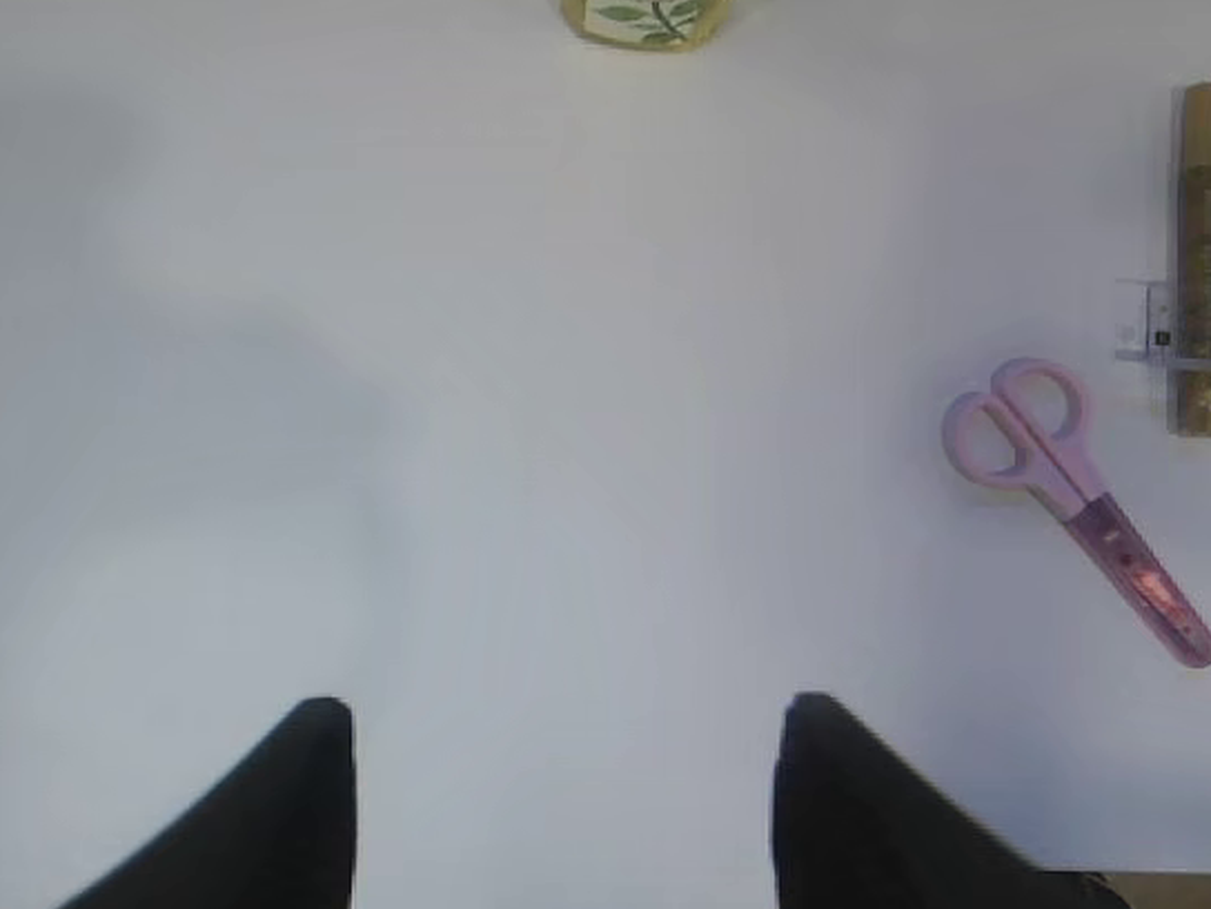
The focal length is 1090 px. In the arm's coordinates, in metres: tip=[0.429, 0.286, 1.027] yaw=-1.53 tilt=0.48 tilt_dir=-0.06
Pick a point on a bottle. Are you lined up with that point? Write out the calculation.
Bottle: pixel (631, 16)
Going straight down, the gripper lands at: (515, 659)
Error right in the image ~ 0.037 m
Error up in the image ~ 0.221 m
Image right, in the arm's axes = (cos(yaw), sin(yaw)) = (cos(-1.53), sin(-1.53)) = (0.041, -0.999)
Image up, in the arm's axes = (-sin(yaw), cos(yaw)) = (0.999, 0.041)
Move = error right * image right + error up * image up = 0.037 * (0.041, -0.999) + 0.221 * (0.999, 0.041) = (0.222, -0.028) m
Goal = tip + move = (0.429, 0.286) + (0.222, -0.028) = (0.651, 0.258) m
Distance to move = sqrt(0.222**2 + (-0.028)**2) = 0.224 m
Lined up (within 0.02 m)? 0.224 >= 0.02, so no
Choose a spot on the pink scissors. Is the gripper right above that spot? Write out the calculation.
Pink scissors: pixel (1051, 464)
Going straight down, the gripper lands at: (515, 659)
Error right in the image ~ 0.190 m
Error up in the image ~ 0.070 m
Image right, in the arm's axes = (cos(yaw), sin(yaw)) = (cos(-1.53), sin(-1.53)) = (0.041, -0.999)
Image up, in the arm's axes = (-sin(yaw), cos(yaw)) = (0.999, 0.041)
Move = error right * image right + error up * image up = 0.190 * (0.041, -0.999) + 0.070 * (0.999, 0.041) = (0.078, -0.187) m
Goal = tip + move = (0.429, 0.286) + (0.078, -0.187) = (0.507, 0.099) m
Distance to move = sqrt(0.078**2 + (-0.187)**2) = 0.203 m
Lined up (within 0.02 m)? 0.203 >= 0.02, so no
